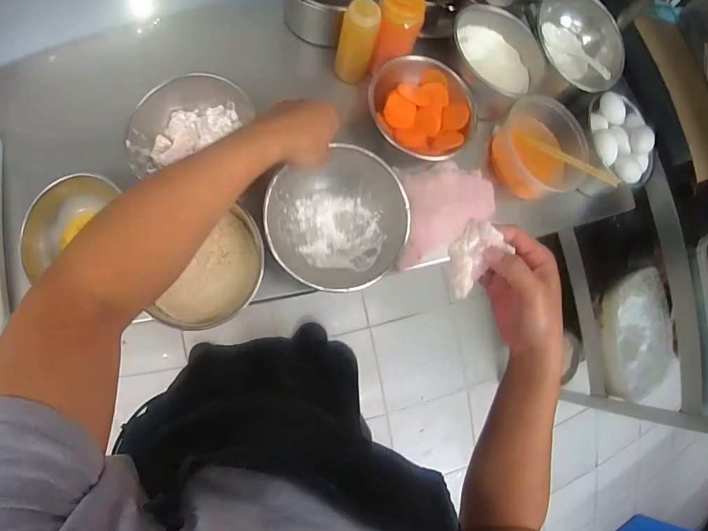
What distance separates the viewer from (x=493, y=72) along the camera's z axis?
25.29 inches

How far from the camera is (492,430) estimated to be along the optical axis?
0.425 meters

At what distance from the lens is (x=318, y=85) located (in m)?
0.720

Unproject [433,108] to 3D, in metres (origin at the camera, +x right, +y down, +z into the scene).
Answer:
(0.122, -0.219, 0.588)

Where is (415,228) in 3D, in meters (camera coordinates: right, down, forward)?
(0.083, -0.048, 0.575)

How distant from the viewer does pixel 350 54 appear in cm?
55.5

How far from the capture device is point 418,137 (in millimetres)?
570

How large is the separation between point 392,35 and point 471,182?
0.228m

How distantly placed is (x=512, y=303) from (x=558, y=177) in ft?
1.228

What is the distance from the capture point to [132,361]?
1.243 metres

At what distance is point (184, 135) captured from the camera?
526mm

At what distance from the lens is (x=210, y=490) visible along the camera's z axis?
255 mm

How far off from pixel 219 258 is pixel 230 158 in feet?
0.527

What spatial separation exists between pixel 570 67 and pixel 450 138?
0.290 metres

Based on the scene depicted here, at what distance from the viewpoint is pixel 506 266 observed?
36.8 cm

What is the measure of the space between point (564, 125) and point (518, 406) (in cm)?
44.4

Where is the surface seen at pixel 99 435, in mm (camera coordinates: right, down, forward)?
(-145, 107, 212)
